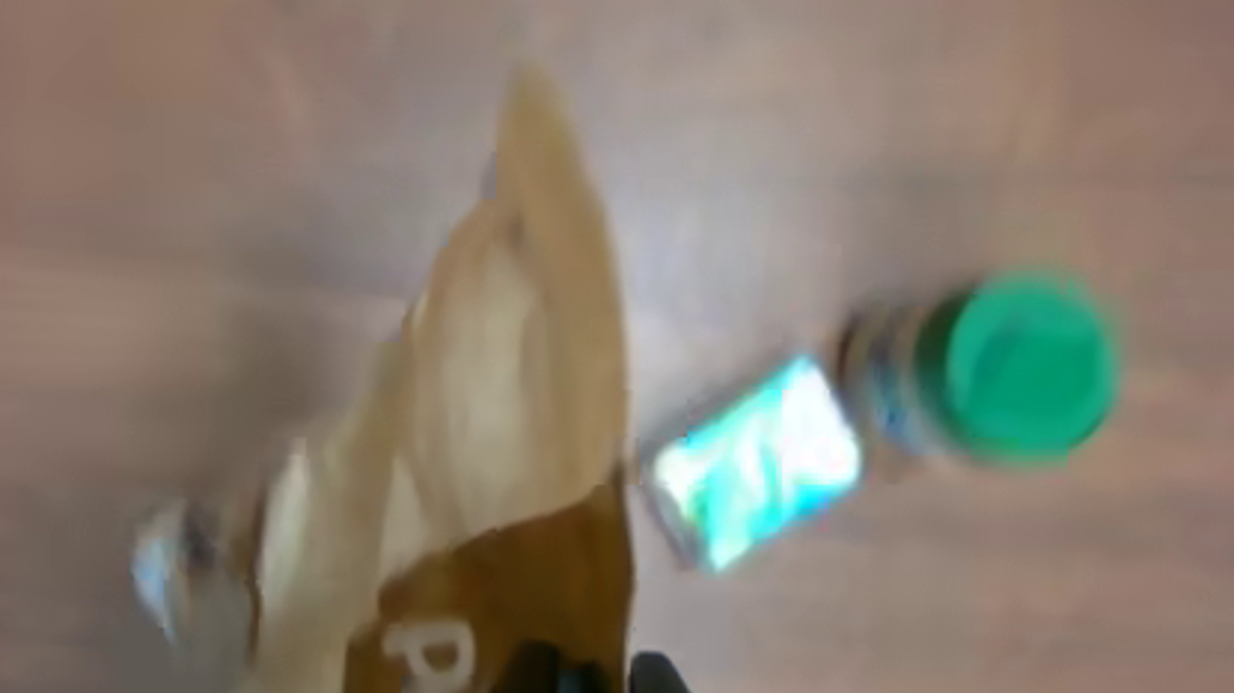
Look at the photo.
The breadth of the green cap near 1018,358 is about 6.7 centimeters.
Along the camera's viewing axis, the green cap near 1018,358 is 31.8 centimeters out.
